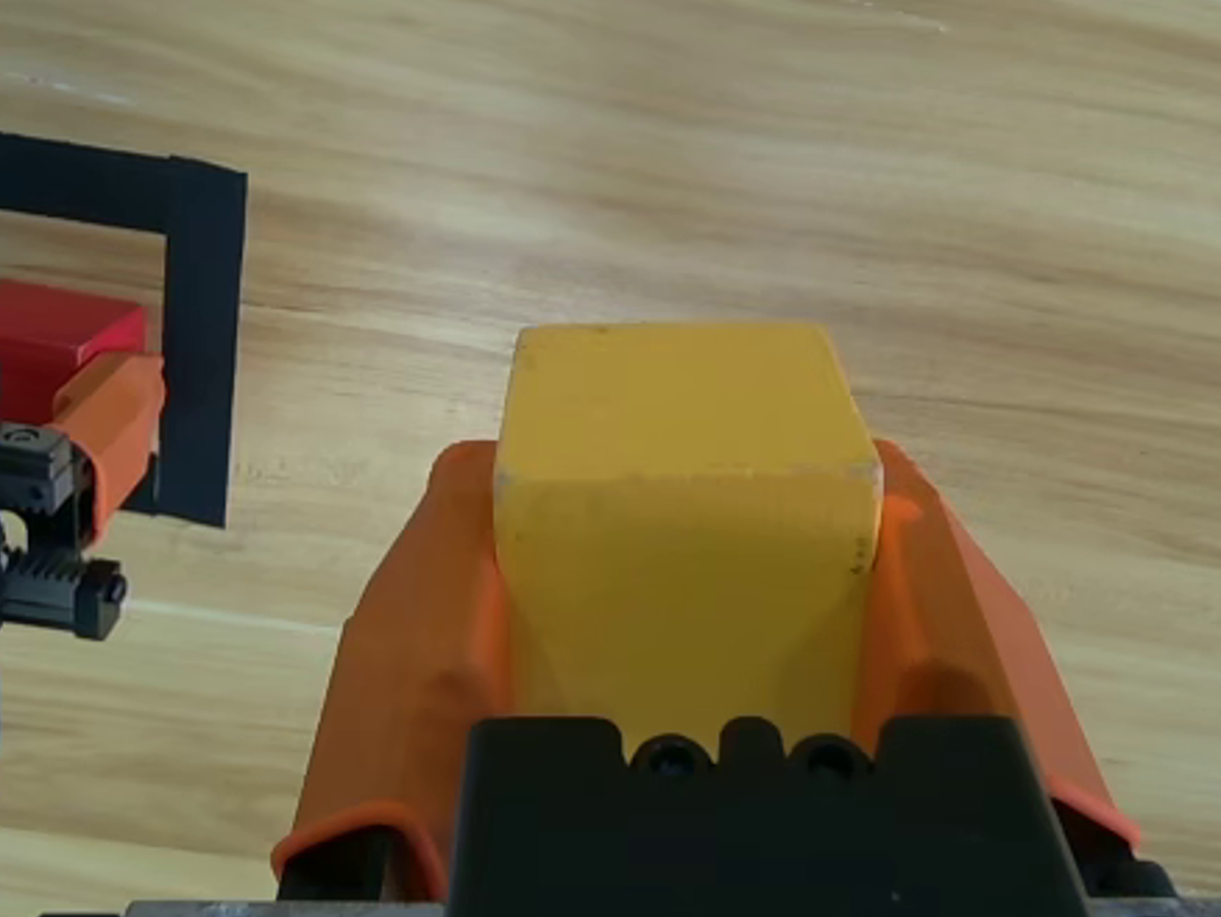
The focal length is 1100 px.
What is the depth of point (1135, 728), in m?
0.344
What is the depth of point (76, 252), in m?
0.285
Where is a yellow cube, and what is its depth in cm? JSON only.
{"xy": [687, 514], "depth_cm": 11.6}
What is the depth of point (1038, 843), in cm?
7.2
